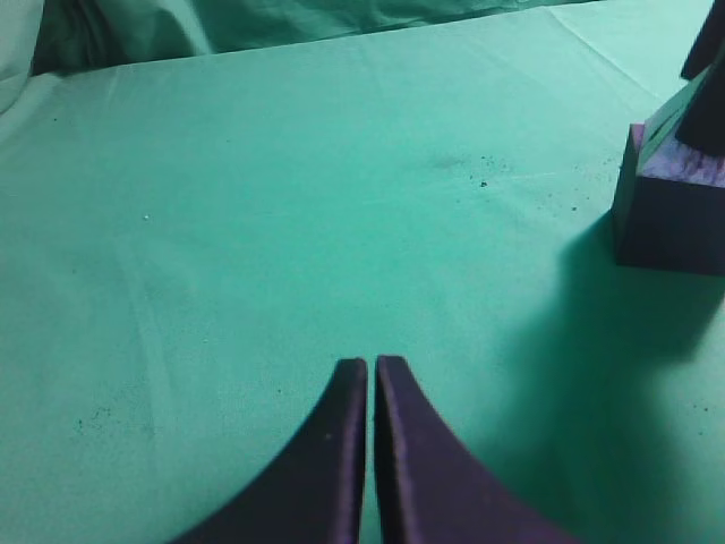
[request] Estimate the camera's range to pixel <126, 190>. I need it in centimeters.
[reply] 43.7 cm.
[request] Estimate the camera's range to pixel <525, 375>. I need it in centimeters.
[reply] 27.9 cm.
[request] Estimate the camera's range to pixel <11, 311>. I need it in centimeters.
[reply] 35.2 cm.
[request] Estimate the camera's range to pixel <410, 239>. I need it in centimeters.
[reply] 36.3 cm.
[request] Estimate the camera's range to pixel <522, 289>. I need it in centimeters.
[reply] 32.2 cm.
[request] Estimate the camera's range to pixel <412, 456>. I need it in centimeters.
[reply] 8.0 cm.
